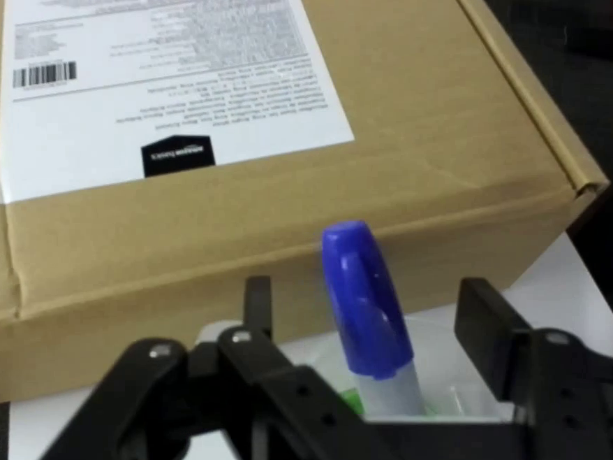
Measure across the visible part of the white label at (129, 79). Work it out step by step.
Actual span: about 13.4 cm
Edge pixels: (0, 103), (317, 46)
Span in pixels = sqrt((317 - 0)^2 + (103 - 46)^2) = 322 px
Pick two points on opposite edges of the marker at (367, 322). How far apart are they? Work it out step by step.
Actual span: about 2.1 cm
Edge pixels: (338, 330), (403, 313)
Span in pixels = sqrt((403 - 338)^2 + (330 - 313)^2) = 67 px
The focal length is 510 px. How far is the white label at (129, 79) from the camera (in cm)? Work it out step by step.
Depth = focal length * actual span / span in pixels = 510 * 13.4 / 322 = 21.2 cm
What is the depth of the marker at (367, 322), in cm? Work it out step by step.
Depth = focal length * actual span / span in pixels = 510 * 2.1 / 67 = 16.0 cm
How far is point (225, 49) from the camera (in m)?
0.22
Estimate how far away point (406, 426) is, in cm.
9.6
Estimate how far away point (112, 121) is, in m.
0.20
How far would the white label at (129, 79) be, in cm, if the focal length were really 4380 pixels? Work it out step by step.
Depth = focal length * actual span / span in pixels = 4380 * 13.4 / 322 = 182.3 cm
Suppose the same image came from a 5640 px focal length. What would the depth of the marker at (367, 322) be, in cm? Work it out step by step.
Depth = focal length * actual span / span in pixels = 5640 * 2.1 / 67 = 176.8 cm
